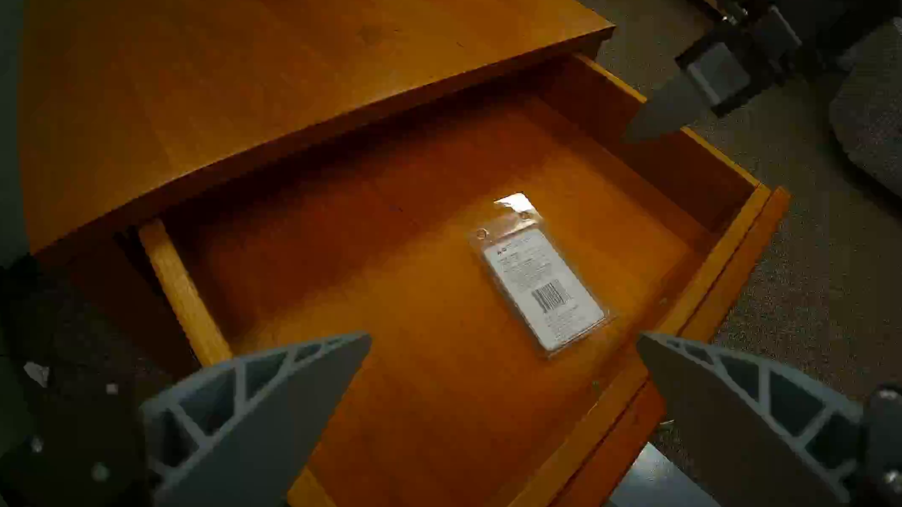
Estimate how far from the lens the drawer at pixel x=456, y=433 is. Reply in plain English. Measured from the camera, the drawer at pixel x=456, y=433 is 260 millimetres away.
How long does the label at pixel x=558, y=308 measure from end to end? Reply in plain English. Judging from the image, the label at pixel x=558, y=308 is about 98 millimetres long.
How far is it from the drawer at pixel x=456, y=433 over to the label at pixel x=558, y=308? Reply in plain English. From the drawer at pixel x=456, y=433 to the label at pixel x=558, y=308 it is 117 millimetres.
